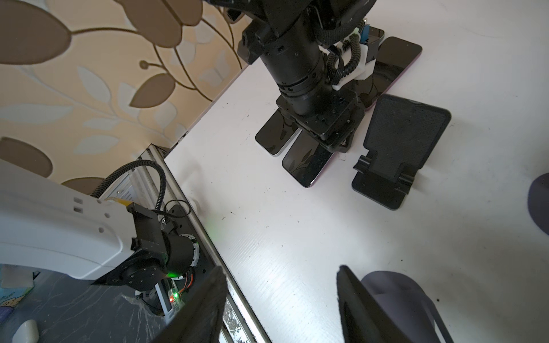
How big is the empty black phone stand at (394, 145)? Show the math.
Physical size ≈ 13.7 cm
Opposite edges: (367, 196), (418, 101)
Apparent size = sqrt((418 - 367)^2 + (196 - 101)^2) = 108 px
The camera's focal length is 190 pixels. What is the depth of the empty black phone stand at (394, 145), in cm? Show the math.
Distance from the camera = focal length * physical size / apparent size = 190 * 13.7 / 108 = 24.1 cm
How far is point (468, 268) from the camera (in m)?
0.225
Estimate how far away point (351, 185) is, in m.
0.304
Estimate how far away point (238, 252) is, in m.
0.329
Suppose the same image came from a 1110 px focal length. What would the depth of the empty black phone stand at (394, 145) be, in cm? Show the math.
Distance from the camera = focal length * physical size / apparent size = 1110 * 13.7 / 108 = 140.8 cm
